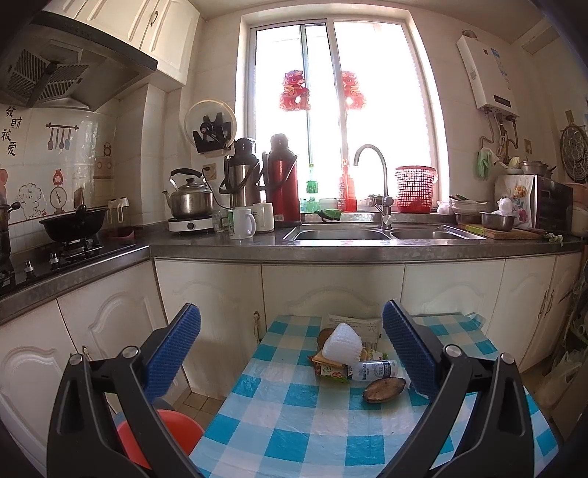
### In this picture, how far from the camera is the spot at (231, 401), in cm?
31.0

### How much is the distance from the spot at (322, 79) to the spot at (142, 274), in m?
1.362

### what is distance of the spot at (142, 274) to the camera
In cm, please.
65.0

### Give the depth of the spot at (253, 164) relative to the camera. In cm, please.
95.3

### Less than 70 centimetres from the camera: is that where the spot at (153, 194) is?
No.

